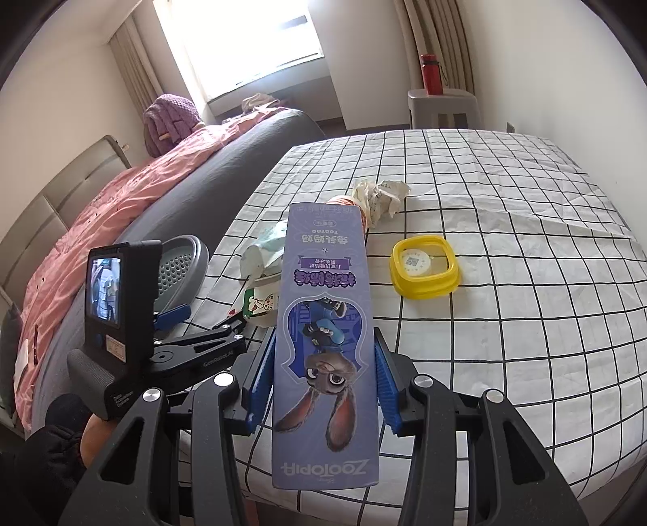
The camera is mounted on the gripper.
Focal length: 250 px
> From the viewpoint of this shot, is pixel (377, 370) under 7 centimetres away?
no
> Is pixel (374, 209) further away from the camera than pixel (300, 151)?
no
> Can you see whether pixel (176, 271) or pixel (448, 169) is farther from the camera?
pixel (176, 271)
